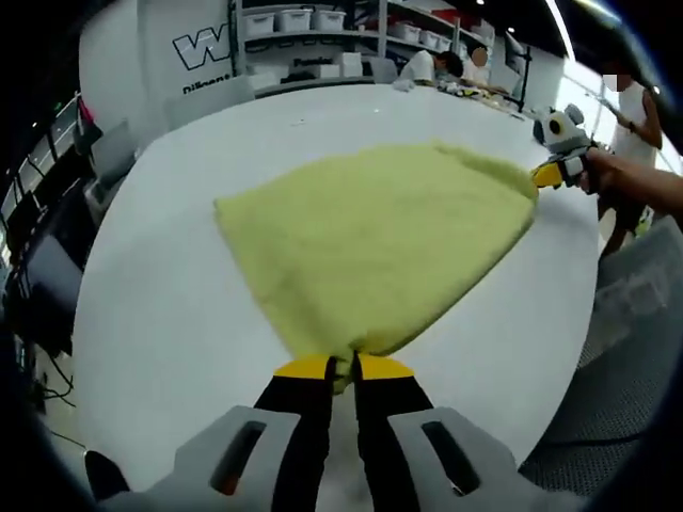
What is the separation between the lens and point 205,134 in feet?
1.485

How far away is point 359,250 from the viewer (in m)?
0.167

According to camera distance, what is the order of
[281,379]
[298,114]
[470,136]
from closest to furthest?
[281,379], [470,136], [298,114]

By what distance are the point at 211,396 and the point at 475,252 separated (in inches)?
8.63

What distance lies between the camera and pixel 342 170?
25.4 centimetres

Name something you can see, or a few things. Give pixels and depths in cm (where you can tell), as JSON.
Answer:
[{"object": "pale yellow garment", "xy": [374, 244], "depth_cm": 17.2}, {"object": "white table", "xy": [161, 299], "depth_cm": 14.5}, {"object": "logo", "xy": [197, 48]}, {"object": "person", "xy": [630, 108]}]

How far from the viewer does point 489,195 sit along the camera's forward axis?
219 mm

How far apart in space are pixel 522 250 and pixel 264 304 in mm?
236

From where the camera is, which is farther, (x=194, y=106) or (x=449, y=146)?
(x=194, y=106)

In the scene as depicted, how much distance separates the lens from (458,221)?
189 mm

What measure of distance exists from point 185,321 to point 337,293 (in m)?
0.119

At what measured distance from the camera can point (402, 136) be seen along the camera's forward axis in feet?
1.171

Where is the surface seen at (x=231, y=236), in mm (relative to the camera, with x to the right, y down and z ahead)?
(-106, -18, 188)

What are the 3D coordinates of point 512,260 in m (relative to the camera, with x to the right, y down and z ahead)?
(0.153, 0.005, 0.167)

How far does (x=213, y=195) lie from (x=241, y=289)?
159 mm

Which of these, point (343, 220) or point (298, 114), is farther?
point (298, 114)

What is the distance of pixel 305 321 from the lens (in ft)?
0.433

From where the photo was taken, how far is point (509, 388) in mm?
99
